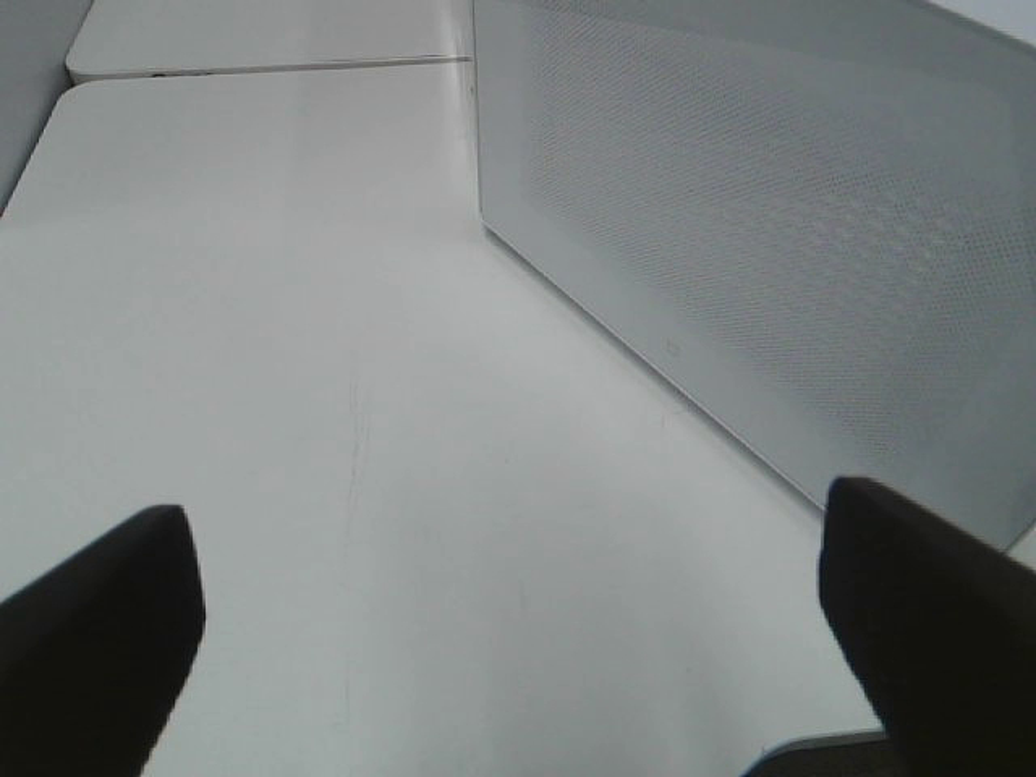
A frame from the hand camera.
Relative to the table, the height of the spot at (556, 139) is 11.3 centimeters.
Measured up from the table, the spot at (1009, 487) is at 9.8 centimeters.
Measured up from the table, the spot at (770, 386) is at 5.7 centimeters.
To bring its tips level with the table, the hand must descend 25.7 centimeters.
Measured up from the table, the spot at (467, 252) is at 0.0 centimeters.
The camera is 36.9 centimeters above the table.
